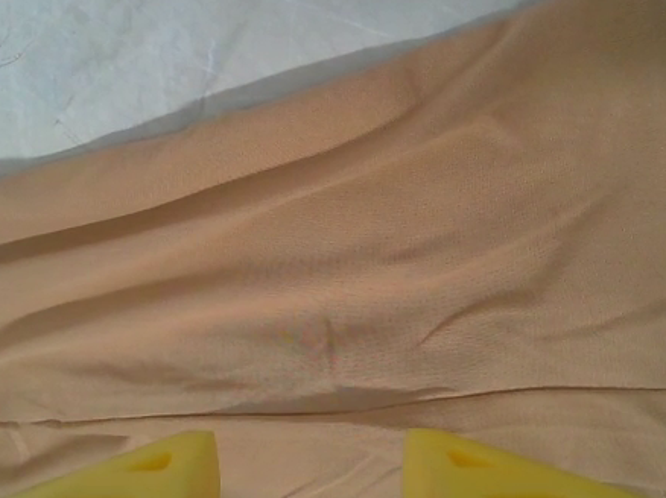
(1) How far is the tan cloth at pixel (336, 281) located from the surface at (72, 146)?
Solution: 9.9 cm
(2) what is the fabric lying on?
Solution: the fabric is lying on a pale, whitish-grey surface.
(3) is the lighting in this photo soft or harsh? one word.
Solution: soft
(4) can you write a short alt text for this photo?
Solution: a wrinkled tan cloth spread over a pale surface, with two yellow gripper fingers at the bottom edge.
